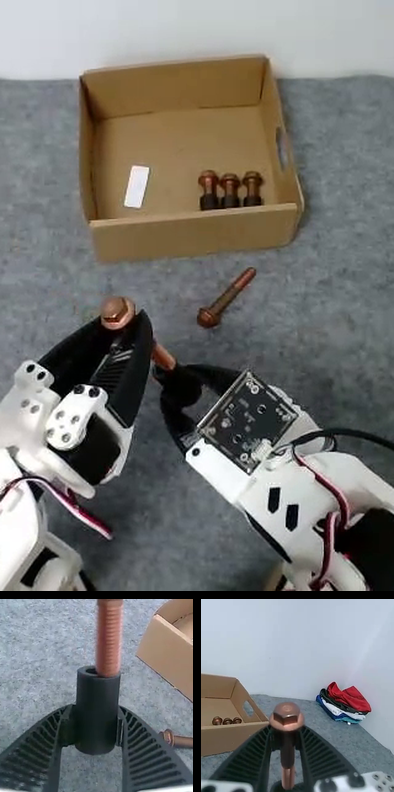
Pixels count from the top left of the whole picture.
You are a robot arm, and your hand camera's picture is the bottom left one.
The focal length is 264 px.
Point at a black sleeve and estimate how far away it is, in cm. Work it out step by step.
Location: (97, 709)
Opposite edges: (73, 708), (117, 713)
Size in pixels = √((117 - 73)² + (713 - 708)²) = 44 px
Physical size ≈ 2.1 cm
Distance = focal length × physical size / size in pixels = 264 × 2.1 / 44 = 12.6 cm
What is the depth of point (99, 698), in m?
0.115
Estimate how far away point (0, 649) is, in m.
0.297
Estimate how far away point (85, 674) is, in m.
0.115
